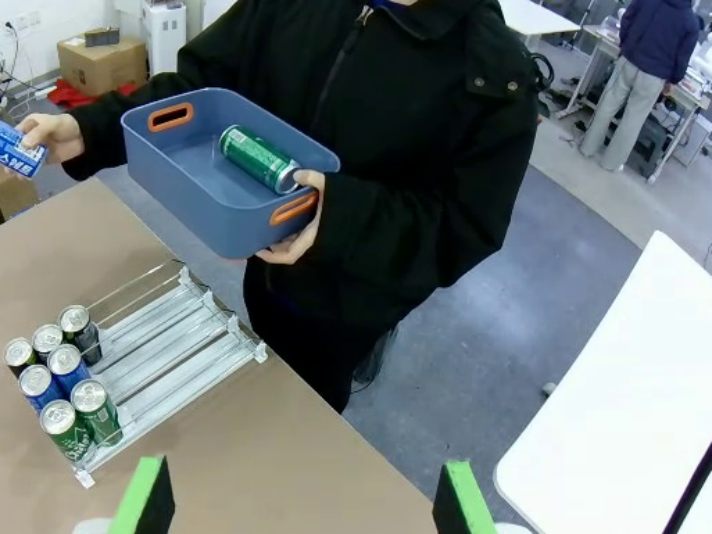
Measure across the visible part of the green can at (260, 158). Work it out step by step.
True size ≈ 5.0 cm
Edge pixels: (250, 174), (269, 145)
Size in the image = sqrt((269 - 250)^2 + (174 - 145)^2) = 35 px
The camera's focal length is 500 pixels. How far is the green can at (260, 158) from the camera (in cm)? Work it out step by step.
Depth = focal length * true size / size in the image = 500 * 5.0 / 35 = 71.4 cm
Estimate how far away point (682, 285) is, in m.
1.139
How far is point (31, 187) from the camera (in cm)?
198.4
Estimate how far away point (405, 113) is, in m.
0.612
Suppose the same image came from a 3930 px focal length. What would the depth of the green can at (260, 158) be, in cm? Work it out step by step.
Depth = focal length * true size / size in the image = 3930 * 5.0 / 35 = 561.4 cm
